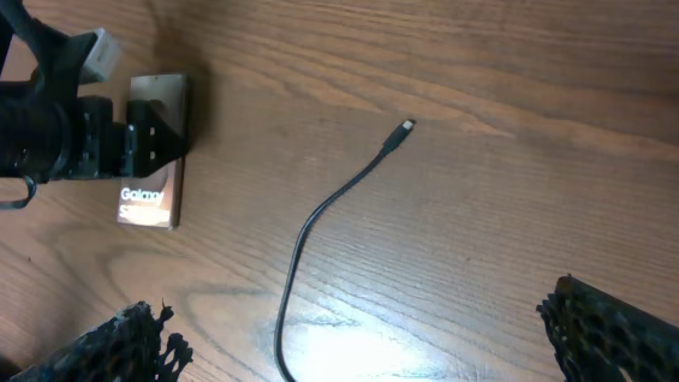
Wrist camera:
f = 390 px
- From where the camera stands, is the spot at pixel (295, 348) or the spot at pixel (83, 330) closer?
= spot at pixel (295, 348)
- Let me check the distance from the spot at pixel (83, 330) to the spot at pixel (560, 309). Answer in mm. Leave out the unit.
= 495
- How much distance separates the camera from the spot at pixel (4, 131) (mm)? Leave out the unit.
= 260
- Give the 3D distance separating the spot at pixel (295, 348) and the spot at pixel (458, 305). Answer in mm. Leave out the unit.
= 147
